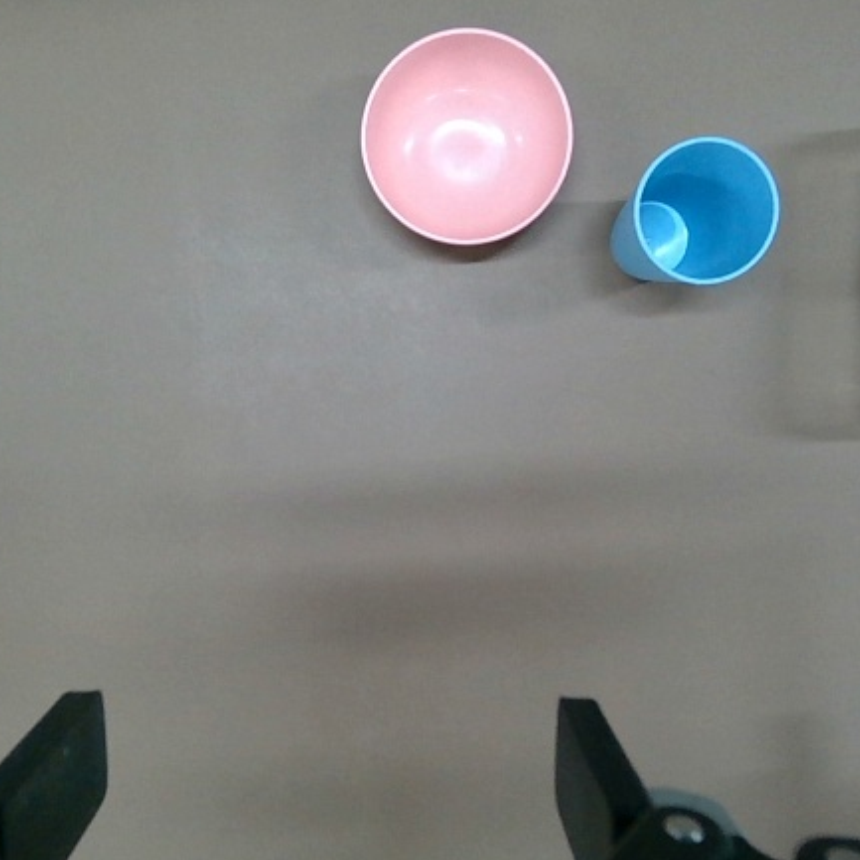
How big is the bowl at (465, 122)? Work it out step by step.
True span ≈ 13.5 cm
Opposite edges: (390, 212), (542, 60)
Apparent span = √((542 - 390)² + (212 - 60)²) = 215 px
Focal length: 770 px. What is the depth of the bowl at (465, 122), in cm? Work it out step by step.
Depth = focal length · true span / apparent span = 770 · 13.5 / 215 = 48.3 cm
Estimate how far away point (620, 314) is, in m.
0.552
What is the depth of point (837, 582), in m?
0.564
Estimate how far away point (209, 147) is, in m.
0.548
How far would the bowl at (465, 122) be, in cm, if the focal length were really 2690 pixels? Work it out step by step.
Depth = focal length · true span / apparent span = 2690 · 13.5 / 215 = 168.9 cm
